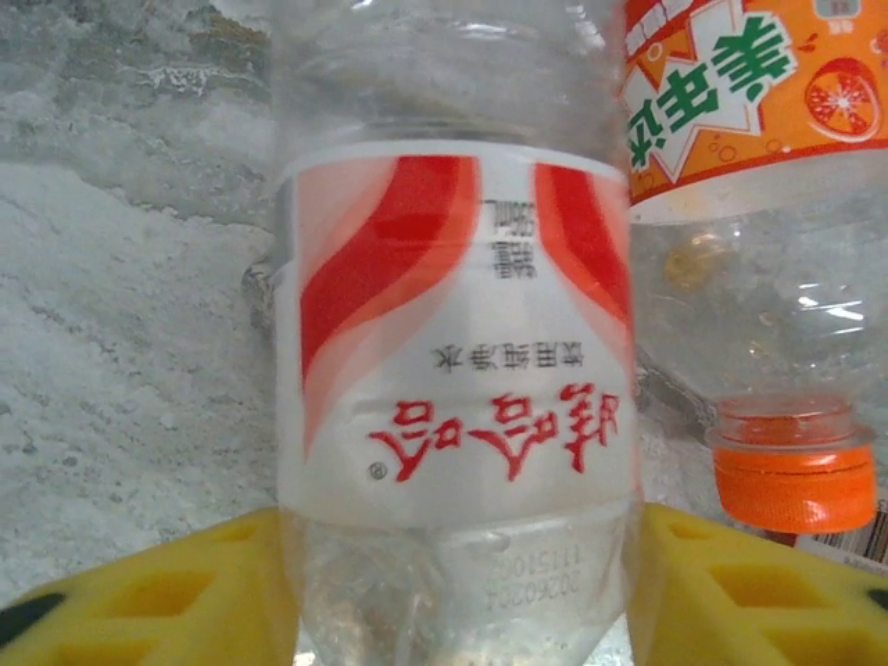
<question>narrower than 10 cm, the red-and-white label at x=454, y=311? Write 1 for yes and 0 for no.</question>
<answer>1</answer>
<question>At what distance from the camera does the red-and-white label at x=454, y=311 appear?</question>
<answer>Measured from the camera, the red-and-white label at x=454, y=311 is 68 mm away.</answer>
